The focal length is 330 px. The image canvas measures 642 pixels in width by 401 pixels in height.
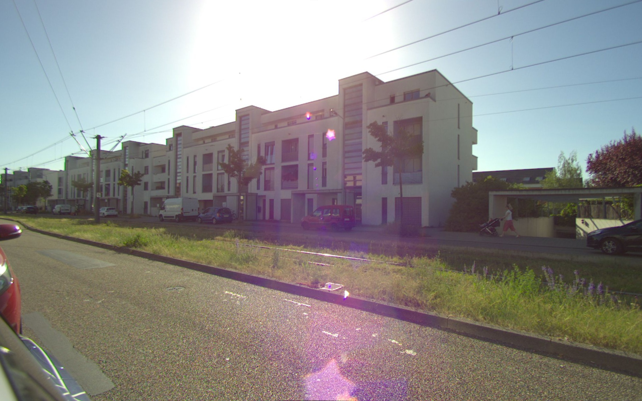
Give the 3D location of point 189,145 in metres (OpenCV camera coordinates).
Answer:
(-18.94, -7.83, 49.72)

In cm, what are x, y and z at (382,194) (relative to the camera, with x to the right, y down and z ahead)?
(557, -41, 2794)

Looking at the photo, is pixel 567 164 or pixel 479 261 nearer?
pixel 479 261

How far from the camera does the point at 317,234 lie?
20295mm

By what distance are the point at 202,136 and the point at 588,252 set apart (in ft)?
152

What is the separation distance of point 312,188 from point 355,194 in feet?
21.6

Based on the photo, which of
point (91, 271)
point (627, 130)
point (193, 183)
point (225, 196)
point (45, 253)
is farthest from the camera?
point (193, 183)

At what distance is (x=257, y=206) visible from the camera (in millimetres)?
35735

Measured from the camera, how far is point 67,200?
70551 mm

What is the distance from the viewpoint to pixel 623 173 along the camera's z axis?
22403 mm

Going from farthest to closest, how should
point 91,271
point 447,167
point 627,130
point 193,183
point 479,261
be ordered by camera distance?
point 193,183, point 447,167, point 627,130, point 479,261, point 91,271

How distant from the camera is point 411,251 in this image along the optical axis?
37.4 feet

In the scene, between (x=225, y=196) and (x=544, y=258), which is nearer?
(x=544, y=258)

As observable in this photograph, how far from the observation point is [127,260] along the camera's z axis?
884 centimetres

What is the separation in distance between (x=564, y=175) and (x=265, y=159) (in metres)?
43.8

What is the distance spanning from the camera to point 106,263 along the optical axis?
8.62m

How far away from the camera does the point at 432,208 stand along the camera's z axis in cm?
2598

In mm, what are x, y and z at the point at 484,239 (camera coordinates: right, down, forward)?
(8680, 2029, 17216)

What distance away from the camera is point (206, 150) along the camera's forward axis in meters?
45.1

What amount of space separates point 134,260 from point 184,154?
142 ft

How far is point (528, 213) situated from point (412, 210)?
9680mm

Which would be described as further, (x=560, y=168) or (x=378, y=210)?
(x=560, y=168)

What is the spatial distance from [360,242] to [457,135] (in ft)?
69.7
